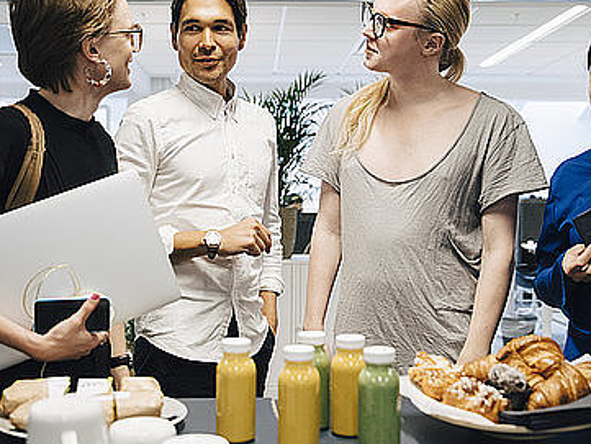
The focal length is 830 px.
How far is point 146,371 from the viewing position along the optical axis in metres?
2.15

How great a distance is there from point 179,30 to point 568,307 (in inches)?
48.7

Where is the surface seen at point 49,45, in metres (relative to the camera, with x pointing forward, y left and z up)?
(1.62, 0.47, 0.34)

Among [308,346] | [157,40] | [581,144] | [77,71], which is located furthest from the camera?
[581,144]

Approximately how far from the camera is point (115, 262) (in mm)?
1409

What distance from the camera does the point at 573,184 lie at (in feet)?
6.64

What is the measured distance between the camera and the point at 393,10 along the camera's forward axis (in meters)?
1.95

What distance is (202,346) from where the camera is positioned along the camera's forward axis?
2.13 m

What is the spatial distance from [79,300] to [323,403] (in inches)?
17.0

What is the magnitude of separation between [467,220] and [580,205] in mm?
297

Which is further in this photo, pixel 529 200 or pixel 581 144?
pixel 581 144

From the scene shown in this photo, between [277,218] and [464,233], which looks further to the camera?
[277,218]

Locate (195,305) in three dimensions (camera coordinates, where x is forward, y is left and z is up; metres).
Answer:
(2.14, 0.25, -0.21)

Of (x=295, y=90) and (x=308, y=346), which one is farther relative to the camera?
(x=295, y=90)

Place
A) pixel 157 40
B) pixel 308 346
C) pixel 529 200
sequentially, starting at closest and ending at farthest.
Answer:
1. pixel 308 346
2. pixel 529 200
3. pixel 157 40

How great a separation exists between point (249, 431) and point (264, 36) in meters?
7.74

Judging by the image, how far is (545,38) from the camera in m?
8.80

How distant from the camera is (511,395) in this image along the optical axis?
120cm

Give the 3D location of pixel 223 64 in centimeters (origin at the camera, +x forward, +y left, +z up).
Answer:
(224, 19, 42)

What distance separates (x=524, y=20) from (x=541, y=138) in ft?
15.3

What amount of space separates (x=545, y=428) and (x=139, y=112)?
142 cm

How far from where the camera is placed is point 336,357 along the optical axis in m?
1.27

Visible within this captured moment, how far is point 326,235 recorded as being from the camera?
82.0 inches
